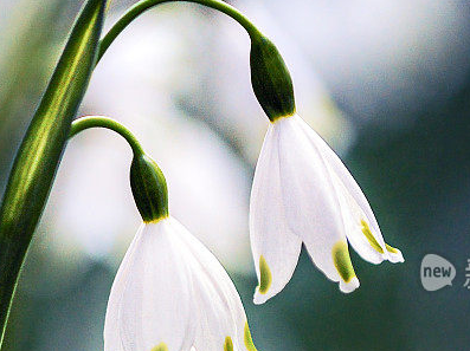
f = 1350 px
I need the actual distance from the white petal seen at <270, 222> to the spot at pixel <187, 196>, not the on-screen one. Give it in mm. 58 mm
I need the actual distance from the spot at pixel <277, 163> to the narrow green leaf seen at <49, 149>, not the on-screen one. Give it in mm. 23 mm
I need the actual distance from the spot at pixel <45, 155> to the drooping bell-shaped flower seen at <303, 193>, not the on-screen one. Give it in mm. 25 mm
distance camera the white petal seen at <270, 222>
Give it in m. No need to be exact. 0.12 m
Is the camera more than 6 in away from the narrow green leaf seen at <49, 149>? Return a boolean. false
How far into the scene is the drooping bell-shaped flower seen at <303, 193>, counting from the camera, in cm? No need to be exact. 12 cm
